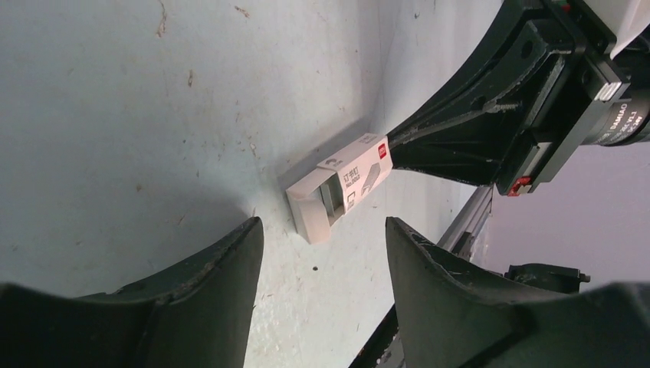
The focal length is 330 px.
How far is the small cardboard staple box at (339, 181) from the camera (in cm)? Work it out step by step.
True size ≈ 3.1 cm
Opposite edges: (323, 161), (357, 203)
Size in the image = √((357 − 323)² + (203 − 161)²) = 54 px
Depth = focal length × true size ÷ size in the image = 330 × 3.1 ÷ 54 = 18.9 cm
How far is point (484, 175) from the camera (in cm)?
20.6
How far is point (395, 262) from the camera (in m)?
0.125
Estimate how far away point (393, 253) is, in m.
0.130
